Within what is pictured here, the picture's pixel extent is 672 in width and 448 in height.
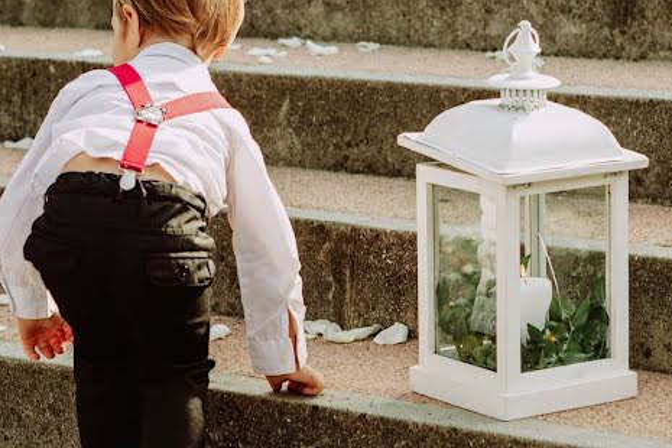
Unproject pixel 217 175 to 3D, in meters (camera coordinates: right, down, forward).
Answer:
(-0.25, -0.10, 3.37)

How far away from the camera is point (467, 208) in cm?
344

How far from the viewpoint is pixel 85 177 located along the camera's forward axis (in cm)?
322

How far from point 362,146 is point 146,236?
1.44 meters

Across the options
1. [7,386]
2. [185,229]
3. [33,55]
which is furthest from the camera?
[33,55]

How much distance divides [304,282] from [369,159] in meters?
0.57

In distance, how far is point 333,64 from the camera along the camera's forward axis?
15.5 feet

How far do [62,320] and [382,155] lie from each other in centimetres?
130

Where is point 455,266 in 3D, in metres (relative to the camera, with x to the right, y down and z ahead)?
(0.26, 0.09, 3.50)

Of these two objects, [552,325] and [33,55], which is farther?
[33,55]

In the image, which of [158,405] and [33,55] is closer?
[158,405]

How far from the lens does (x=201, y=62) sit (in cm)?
346

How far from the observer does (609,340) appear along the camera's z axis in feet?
11.4

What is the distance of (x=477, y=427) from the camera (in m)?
3.34

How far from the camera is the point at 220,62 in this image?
4.75 meters

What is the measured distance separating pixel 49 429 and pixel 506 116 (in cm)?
137

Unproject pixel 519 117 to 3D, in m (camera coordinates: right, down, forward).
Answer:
(0.38, -0.22, 3.33)

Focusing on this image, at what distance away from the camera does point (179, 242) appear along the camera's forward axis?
3.20 metres

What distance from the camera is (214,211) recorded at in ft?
11.3

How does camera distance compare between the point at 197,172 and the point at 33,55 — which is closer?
the point at 197,172

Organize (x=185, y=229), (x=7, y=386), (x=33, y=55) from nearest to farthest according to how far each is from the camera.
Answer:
(x=185, y=229) < (x=7, y=386) < (x=33, y=55)

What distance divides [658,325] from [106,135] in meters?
1.33

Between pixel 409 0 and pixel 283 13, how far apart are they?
0.45 meters
